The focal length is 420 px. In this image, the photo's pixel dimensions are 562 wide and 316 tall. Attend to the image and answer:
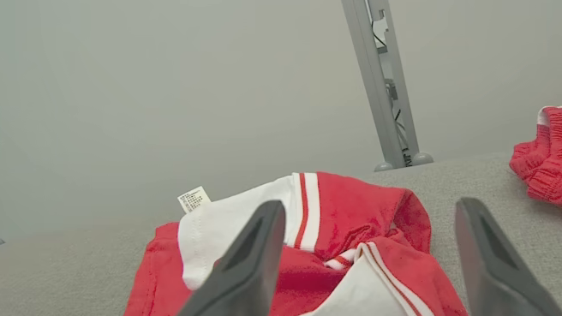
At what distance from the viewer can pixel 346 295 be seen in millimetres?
181

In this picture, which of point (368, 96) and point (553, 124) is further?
point (368, 96)

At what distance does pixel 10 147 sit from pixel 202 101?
453mm

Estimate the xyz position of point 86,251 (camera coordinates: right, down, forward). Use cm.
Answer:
(-21.6, 10.6, 51.9)

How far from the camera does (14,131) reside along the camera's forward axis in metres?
0.963

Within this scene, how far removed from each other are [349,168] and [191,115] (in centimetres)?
31.1

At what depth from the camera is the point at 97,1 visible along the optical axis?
2.594 ft

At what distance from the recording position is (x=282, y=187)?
0.967 feet

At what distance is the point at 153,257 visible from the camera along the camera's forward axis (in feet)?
1.324

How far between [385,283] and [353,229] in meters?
0.049

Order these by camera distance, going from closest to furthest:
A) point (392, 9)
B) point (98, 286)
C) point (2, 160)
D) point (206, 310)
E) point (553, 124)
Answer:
point (206, 310) < point (553, 124) < point (98, 286) < point (392, 9) < point (2, 160)

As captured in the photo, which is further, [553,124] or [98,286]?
[98,286]

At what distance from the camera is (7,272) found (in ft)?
1.793

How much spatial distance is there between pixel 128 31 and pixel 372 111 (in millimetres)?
445

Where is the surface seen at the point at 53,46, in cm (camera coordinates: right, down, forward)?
(-40.3, -19.9, 85.2)

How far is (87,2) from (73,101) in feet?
0.643

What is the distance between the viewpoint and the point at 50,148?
0.958 meters

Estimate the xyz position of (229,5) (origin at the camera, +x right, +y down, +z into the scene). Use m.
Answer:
(-0.082, -0.249, 0.729)

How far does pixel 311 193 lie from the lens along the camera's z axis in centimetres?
27.1

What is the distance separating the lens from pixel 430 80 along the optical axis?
27.13 inches

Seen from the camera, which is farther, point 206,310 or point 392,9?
point 392,9

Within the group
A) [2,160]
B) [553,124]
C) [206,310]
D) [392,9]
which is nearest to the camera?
[206,310]

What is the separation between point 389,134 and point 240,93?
0.911 ft
